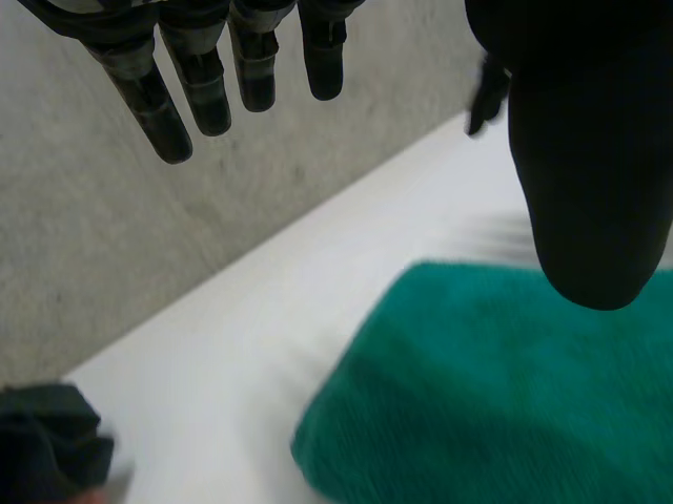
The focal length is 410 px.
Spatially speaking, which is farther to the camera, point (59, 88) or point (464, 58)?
point (464, 58)

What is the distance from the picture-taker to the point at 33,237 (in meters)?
0.56

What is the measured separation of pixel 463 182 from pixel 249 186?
1.172 feet

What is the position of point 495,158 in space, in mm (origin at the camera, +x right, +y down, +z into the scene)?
(215, -133, 559)

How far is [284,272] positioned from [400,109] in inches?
18.71

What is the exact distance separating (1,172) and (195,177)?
24.6 cm

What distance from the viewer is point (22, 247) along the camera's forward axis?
0.56 meters

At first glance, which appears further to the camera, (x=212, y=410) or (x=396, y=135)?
(x=396, y=135)

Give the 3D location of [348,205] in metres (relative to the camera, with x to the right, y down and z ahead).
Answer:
(0.018, -0.084, 0.688)

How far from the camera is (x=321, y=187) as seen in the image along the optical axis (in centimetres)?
77.5

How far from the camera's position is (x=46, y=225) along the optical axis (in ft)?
1.87

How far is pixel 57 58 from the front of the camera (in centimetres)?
55.1

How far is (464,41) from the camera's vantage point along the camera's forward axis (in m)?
0.90

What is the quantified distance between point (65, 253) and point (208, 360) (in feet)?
1.04

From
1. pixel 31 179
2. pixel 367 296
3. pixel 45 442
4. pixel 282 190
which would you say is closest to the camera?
pixel 45 442

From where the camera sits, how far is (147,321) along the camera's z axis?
0.65m

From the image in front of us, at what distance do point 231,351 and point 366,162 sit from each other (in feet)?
1.68

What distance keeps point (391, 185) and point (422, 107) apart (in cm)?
29.3

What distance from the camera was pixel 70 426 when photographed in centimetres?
29.3

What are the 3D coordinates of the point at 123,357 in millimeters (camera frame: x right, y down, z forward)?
(-291, 139, 558)

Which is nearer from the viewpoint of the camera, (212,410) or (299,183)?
(212,410)

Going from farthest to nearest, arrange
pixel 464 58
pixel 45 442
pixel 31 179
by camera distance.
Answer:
1. pixel 464 58
2. pixel 31 179
3. pixel 45 442

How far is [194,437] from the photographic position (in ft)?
1.08
